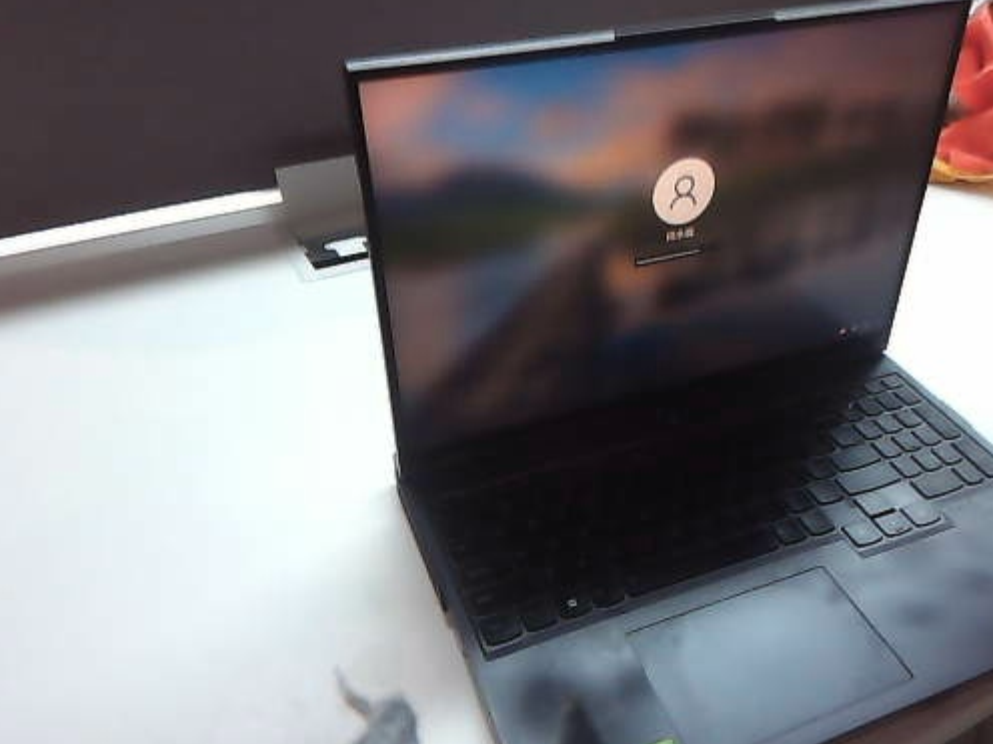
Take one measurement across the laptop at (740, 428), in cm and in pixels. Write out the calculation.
Physical span ≈ 34.9 cm
Opposite edges: (612, 32), (839, 734)
Span in the image = √((839 − 612)² + (734 − 32)²) = 738 px
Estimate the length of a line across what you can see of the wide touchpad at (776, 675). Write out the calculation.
Physical span ≈ 7.4 cm
Opposite edges: (744, 592), (797, 727)
Span in the image = √((797 − 744)² + (727 − 592)²) = 145 px
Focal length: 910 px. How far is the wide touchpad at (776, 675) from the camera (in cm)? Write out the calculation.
Distance from the camera = focal length × physical span ÷ span in the image = 910 × 7.4 ÷ 145 = 46.4 cm
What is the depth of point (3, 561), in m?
0.514
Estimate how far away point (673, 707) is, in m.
0.427
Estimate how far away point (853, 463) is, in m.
0.565
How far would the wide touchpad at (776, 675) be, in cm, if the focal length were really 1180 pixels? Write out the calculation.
Distance from the camera = focal length × physical span ÷ span in the image = 1180 × 7.4 ÷ 145 = 60.2 cm
